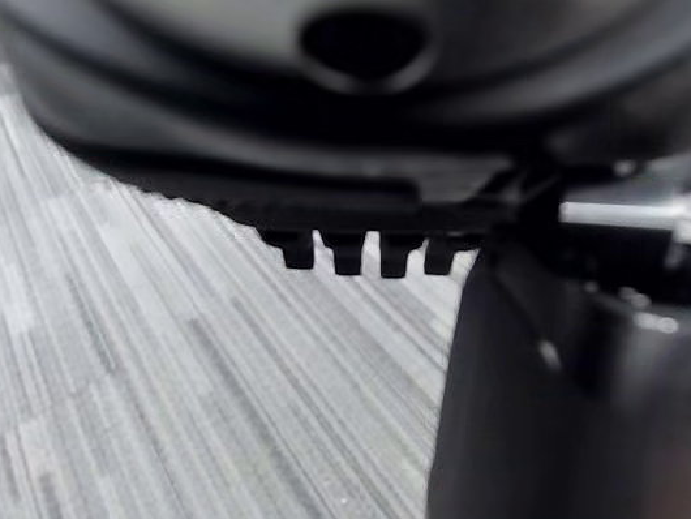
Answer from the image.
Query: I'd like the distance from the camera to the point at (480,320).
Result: 6.1 centimetres.
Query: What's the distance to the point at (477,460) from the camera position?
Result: 5.7 centimetres.
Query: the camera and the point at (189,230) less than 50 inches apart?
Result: Yep.
